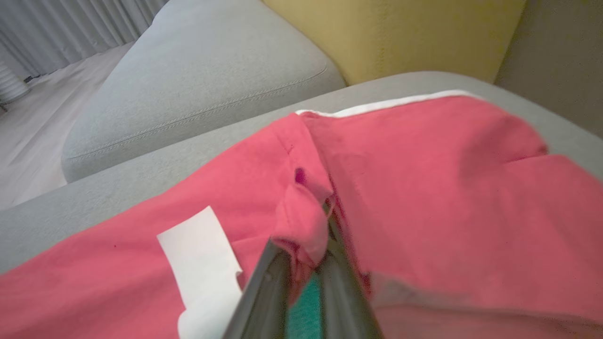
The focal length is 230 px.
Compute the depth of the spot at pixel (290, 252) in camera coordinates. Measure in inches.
The spot at pixel (290, 252) is at a depth of 3 inches.
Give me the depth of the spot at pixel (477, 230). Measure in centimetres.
Along the camera's viewing axis, the spot at pixel (477, 230) is 10 centimetres out.
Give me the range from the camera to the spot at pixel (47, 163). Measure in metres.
Seen from the camera, the spot at pixel (47, 163) lies at a depth of 1.08 metres.
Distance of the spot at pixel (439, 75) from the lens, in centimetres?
In this image, the depth of the spot at pixel (439, 75) is roughly 30 centimetres.
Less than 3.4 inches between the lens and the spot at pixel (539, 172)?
no
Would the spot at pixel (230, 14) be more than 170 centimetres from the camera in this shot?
no
